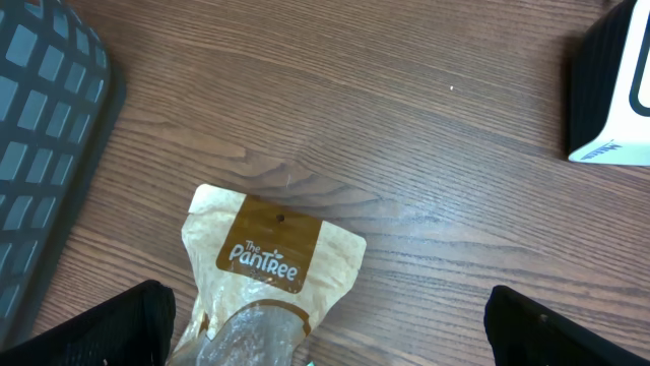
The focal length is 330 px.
how far forward must the claw go to be level with the brown Pantree pouch at (269, 268)
(Unit: millimetres) A rough figure will do. Use a full sentence.
Answer: The forward offset of the brown Pantree pouch at (269, 268) from the gripper's fingertips along the gripper's pointing direction is 126 mm.
Does the grey plastic basket at (41, 153) appear on the left or right relative to the tool tip? Use a full sentence.
Answer: With the gripper as reference, the grey plastic basket at (41, 153) sits to the left.
Depth estimate for the grey plastic basket at (41, 153), please. (Unit: millimetres) A rough figure will do. Use a full sentence.
Answer: The grey plastic basket at (41, 153) has a depth from the camera of 235 mm.
How far must the arm move sideways so the gripper is aligned with the brown Pantree pouch at (269, 268) (millimetres)? A rough figure will do. Use a full sentence.
Answer: Laterally, the brown Pantree pouch at (269, 268) lies away from the gripper tips by 42 mm to the left.
